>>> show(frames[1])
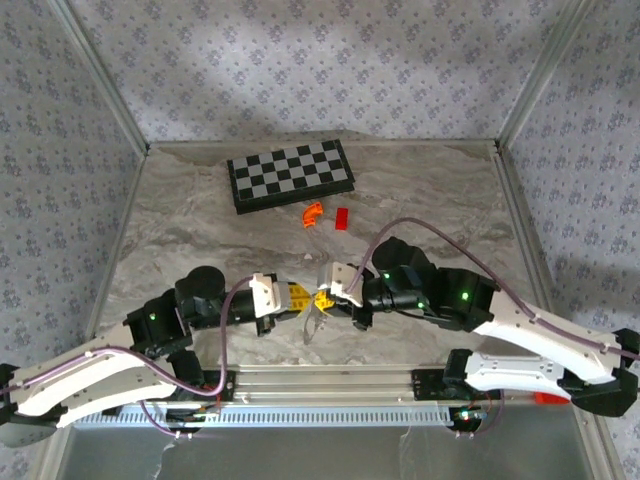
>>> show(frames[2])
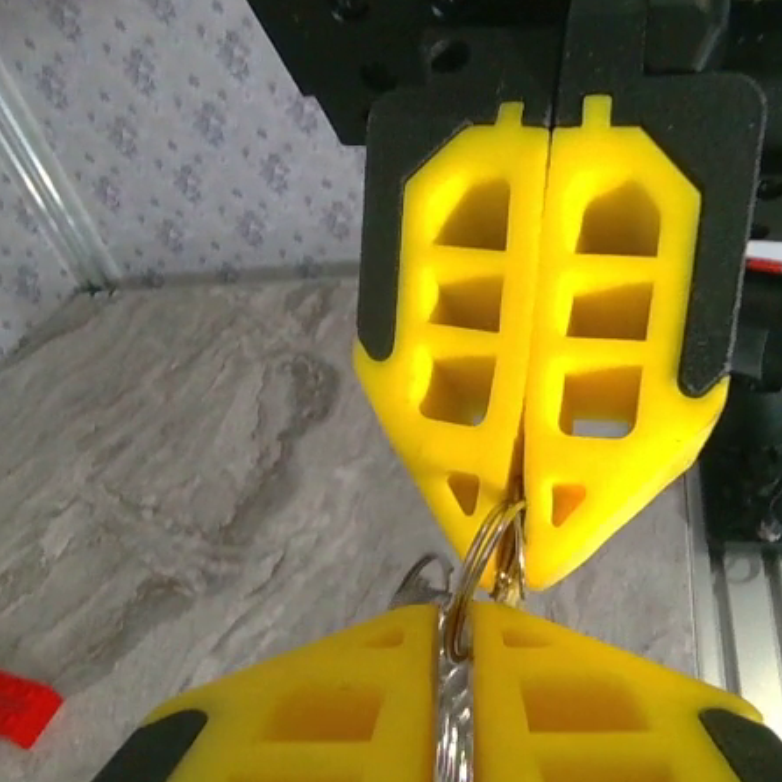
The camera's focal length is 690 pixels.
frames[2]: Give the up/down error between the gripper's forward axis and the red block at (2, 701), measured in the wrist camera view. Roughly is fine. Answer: In gripper coordinates, the vertical delta from the gripper's pointing axis to the red block at (2, 701) is 11 in down.
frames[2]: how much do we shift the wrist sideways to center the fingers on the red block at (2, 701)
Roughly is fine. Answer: The side offset from the fingertips to the red block at (2, 701) works out to 11 in to the left.
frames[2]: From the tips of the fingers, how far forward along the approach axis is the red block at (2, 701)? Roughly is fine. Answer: Moving straight along its axis, the tool tip reaches the level of the red block at (2, 701) after 8 in.
